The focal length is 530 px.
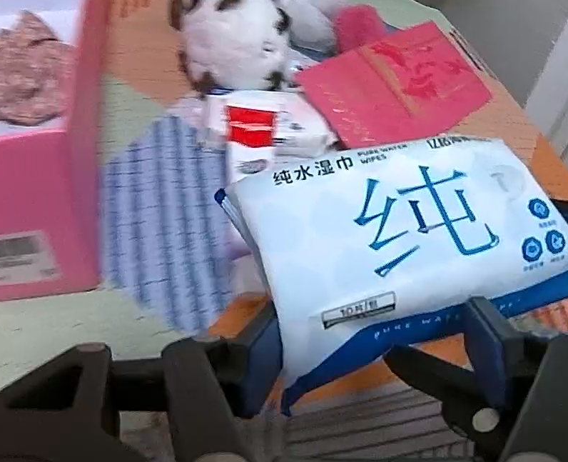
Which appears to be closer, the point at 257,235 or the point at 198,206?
the point at 257,235

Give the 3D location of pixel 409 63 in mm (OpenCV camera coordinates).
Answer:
(98, -133, 402)

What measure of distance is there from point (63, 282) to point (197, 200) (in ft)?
0.324

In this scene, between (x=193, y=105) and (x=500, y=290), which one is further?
(x=193, y=105)

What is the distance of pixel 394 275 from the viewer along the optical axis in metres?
0.150

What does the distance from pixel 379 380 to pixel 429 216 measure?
125 mm

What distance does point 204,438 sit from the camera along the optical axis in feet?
0.231

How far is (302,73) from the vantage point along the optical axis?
35.4 centimetres

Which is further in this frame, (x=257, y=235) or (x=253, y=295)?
(x=253, y=295)

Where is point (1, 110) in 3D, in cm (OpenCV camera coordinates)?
(-18.8, -7.3, 30.8)

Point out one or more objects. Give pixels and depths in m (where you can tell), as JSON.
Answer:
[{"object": "open pink box", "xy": [75, 148]}, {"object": "patchwork-covered table", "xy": [155, 248], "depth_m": 0.292}, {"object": "flat red bag", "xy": [396, 91], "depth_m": 0.384}, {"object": "toothpaste box", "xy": [253, 131], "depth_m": 0.326}, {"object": "panda plush", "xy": [237, 41], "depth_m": 0.331}]

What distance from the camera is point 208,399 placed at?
8.3 centimetres

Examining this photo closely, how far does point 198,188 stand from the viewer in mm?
324

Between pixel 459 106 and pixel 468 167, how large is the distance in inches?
10.40

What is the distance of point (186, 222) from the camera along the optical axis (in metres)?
0.307

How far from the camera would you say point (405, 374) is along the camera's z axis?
0.155 meters

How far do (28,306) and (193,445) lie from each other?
0.741 feet

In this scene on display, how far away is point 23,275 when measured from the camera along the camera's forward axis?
0.792 ft
